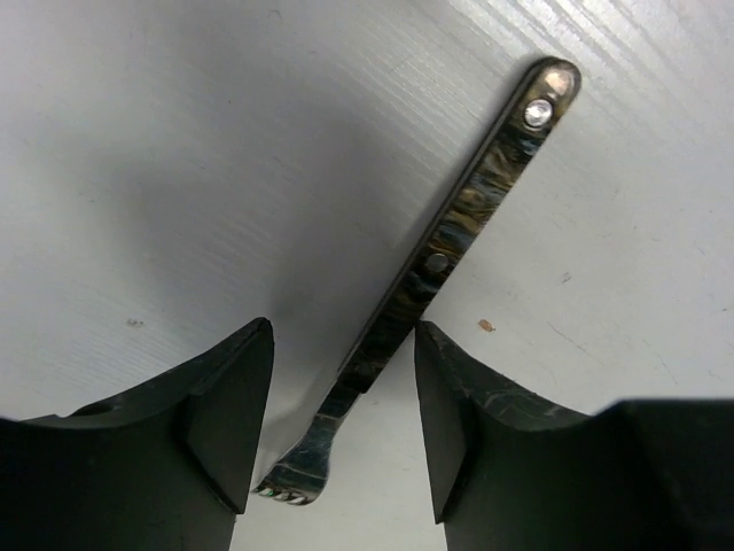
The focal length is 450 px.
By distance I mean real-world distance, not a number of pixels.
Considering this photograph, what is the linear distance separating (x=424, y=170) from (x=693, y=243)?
0.086m

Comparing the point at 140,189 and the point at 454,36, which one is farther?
the point at 140,189

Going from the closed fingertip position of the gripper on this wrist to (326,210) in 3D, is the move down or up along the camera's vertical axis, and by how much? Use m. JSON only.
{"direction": "up", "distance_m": 0.037}

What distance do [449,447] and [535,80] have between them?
0.083m

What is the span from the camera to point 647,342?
0.157 metres

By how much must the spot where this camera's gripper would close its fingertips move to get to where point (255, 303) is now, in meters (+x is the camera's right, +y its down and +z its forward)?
(-0.029, -0.009, 0.002)

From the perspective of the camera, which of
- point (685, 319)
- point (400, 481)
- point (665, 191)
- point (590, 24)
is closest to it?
point (590, 24)

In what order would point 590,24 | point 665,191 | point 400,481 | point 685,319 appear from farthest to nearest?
point 400,481 > point 685,319 > point 665,191 > point 590,24

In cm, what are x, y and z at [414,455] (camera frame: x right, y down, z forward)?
(2.5, 7.8, 19.9)

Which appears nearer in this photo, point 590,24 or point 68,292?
point 590,24

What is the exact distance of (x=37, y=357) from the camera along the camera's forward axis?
169 millimetres

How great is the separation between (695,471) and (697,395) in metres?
0.181

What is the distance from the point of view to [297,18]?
0.103 metres

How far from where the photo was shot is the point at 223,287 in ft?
0.485

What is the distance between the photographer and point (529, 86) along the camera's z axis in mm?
103

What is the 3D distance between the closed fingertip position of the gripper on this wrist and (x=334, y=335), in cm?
1.0

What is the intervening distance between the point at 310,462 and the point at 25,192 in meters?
0.137

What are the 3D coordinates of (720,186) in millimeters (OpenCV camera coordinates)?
(100, -26, 123)

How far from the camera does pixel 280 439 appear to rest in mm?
194

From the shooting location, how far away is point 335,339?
15.9 centimetres

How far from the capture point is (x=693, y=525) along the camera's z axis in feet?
0.095

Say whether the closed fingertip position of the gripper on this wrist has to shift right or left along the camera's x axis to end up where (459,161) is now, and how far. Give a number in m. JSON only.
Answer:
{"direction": "right", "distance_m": 0.032}

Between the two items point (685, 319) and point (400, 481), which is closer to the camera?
point (685, 319)

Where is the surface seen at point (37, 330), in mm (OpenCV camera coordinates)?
(-116, 18, 161)

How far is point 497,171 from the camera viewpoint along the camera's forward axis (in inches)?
4.50

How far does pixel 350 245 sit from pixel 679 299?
109 millimetres

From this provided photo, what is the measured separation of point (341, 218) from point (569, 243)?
6.9 centimetres
